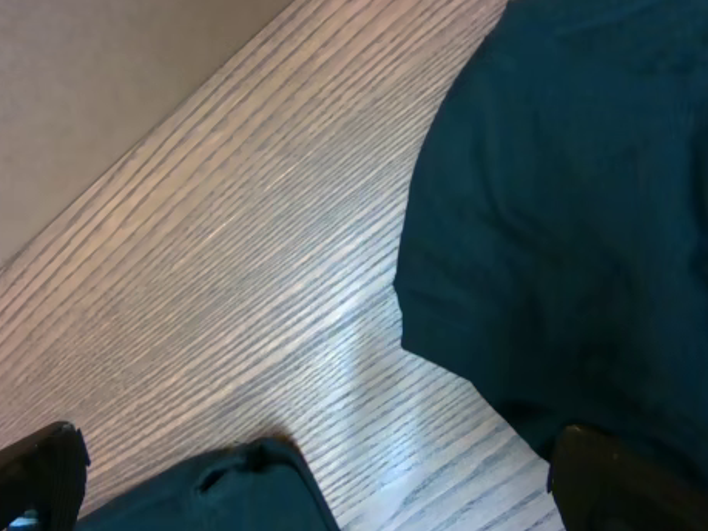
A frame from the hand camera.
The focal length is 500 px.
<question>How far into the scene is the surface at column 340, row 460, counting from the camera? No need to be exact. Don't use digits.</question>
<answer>Twenty-six centimetres</answer>
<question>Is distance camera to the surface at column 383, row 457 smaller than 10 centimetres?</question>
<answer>No</answer>
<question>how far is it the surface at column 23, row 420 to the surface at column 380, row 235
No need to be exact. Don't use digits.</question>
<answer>Twenty-six centimetres</answer>
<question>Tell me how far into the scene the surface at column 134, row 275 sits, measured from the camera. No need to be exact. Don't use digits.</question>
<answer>Thirty centimetres</answer>
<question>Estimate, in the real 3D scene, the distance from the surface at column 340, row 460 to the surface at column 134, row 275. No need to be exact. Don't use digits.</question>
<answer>Sixteen centimetres</answer>
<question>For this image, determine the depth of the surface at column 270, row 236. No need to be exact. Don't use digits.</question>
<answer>Twenty-eight centimetres</answer>
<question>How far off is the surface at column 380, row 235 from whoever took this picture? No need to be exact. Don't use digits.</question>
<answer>Twenty-seven centimetres</answer>
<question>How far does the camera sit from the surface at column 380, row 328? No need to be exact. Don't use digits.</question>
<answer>Twenty-six centimetres</answer>
